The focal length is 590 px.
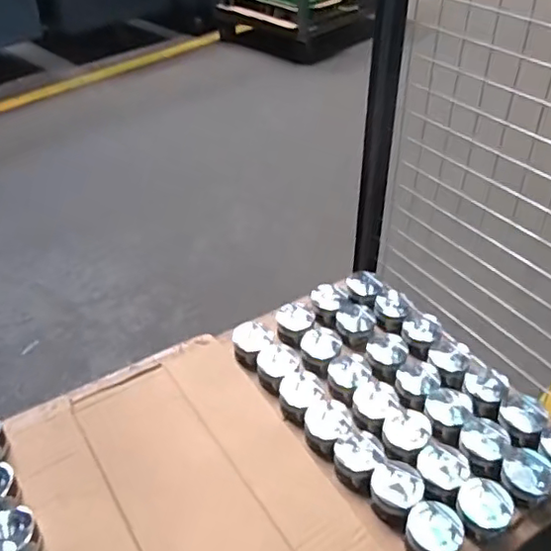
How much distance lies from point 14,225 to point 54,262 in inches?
10.27

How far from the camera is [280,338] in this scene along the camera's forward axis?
4.141ft

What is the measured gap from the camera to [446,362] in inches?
47.47

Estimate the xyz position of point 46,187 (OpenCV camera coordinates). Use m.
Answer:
(-0.878, -0.339, 2.264)

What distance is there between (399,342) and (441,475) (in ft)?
1.013

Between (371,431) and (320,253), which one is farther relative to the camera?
(320,253)

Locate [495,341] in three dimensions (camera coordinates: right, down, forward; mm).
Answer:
(451, 136, 1204)

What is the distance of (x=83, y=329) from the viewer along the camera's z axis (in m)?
1.709

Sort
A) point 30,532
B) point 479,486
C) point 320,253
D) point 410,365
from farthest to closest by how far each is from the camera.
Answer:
point 320,253 → point 410,365 → point 479,486 → point 30,532

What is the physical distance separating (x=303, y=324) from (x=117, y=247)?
95.2 cm

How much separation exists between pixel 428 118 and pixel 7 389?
119.4 cm

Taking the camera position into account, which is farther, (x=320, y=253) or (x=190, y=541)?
(x=320, y=253)

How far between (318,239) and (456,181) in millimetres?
743

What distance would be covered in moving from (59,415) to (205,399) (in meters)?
0.266

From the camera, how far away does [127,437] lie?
1.064 metres

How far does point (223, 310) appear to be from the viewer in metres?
1.722

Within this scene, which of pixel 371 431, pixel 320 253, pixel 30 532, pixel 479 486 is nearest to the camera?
pixel 30 532

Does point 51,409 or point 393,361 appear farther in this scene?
point 393,361

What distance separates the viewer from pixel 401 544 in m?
0.944

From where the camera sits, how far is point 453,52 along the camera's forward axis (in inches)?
40.70

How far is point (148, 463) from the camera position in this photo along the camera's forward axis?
1.019 m

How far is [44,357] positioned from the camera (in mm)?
1606

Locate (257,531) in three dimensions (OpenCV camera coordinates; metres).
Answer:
(-0.027, 0.391, 0.912)
